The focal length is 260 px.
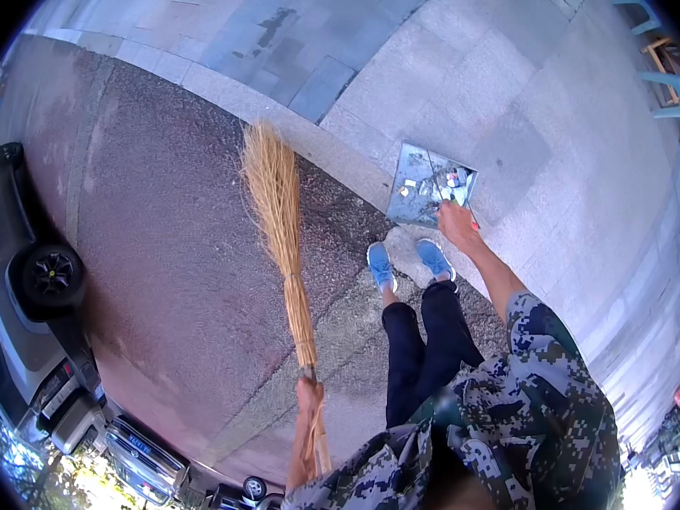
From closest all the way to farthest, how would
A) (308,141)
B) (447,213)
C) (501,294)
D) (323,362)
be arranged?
1. (501,294)
2. (447,213)
3. (308,141)
4. (323,362)

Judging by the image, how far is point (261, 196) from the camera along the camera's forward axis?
2.643 ft

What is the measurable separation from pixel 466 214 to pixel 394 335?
41.5cm

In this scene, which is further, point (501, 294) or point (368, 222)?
point (368, 222)

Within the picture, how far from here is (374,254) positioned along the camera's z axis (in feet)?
3.771

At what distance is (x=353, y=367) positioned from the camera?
56.23 inches

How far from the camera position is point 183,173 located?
111.4 centimetres

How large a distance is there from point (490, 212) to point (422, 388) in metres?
0.863

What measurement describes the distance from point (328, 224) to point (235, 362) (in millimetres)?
1156

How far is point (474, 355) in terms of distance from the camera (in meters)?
0.531

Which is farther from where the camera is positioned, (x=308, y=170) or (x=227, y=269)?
(x=227, y=269)

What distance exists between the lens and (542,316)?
26.8 cm

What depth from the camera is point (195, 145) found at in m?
1.063

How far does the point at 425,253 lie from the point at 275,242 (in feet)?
2.236

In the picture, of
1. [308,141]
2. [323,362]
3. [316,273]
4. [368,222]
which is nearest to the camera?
[308,141]

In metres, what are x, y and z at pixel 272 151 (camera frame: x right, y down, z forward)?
(-0.233, -0.356, 0.826)

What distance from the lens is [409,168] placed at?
1011 millimetres

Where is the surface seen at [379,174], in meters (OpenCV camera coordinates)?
(0.163, -0.339, 1.049)

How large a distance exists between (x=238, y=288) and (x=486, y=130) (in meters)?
1.449

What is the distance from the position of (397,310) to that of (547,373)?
24.67 inches

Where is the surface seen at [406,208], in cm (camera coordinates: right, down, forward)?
(28.3, -20.1, 108.1)

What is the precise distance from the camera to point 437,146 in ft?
3.118

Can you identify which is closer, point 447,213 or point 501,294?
point 501,294
